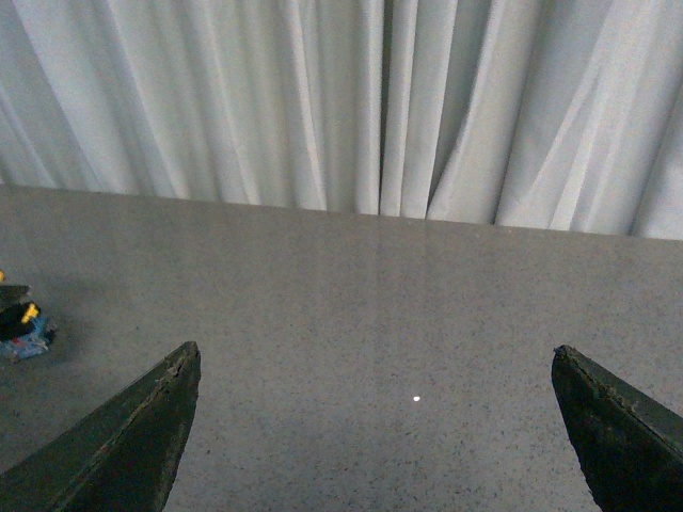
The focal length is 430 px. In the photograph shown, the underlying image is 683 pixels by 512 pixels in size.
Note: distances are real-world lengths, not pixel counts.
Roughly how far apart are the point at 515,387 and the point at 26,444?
1.379 feet

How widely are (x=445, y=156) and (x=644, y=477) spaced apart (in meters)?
0.561

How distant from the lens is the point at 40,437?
35.2 centimetres

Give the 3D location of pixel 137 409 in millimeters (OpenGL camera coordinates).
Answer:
(-36, -26, -74)

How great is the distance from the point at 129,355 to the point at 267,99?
1.353 ft

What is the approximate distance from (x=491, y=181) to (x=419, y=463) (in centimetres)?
43.2

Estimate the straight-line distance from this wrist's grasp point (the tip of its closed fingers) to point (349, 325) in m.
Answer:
0.361

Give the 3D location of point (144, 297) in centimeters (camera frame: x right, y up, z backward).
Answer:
(-23.8, -4.4, -51.0)

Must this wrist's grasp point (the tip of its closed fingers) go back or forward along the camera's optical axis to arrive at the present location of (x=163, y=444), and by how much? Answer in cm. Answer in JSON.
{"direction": "back", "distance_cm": 1.9}

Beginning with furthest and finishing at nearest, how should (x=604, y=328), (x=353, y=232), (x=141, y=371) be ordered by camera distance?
1. (x=353, y=232)
2. (x=604, y=328)
3. (x=141, y=371)

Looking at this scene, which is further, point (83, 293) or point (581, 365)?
point (83, 293)

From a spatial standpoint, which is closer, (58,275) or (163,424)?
(163,424)

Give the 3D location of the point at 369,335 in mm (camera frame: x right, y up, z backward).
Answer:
(29, -78, -444)

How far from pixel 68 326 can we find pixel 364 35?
48.9 cm

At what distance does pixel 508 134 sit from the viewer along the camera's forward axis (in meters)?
0.573

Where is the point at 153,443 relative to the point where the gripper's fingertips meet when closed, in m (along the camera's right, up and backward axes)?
(-0.043, -0.011, 0.022)

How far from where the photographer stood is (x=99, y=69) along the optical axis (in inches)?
26.46

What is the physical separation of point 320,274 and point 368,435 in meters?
0.238

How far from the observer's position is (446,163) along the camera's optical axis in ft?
1.944

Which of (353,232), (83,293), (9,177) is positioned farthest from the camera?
(9,177)

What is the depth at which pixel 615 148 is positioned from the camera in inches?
21.25

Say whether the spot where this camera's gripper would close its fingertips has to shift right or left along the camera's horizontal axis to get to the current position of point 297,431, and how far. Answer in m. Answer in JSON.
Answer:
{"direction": "left", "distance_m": 0.045}

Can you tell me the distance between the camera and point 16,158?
2.615ft

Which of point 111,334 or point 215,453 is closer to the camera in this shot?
point 215,453

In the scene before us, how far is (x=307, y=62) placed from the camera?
0.576 m

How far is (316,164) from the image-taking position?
65.7 centimetres

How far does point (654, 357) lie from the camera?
1.327ft
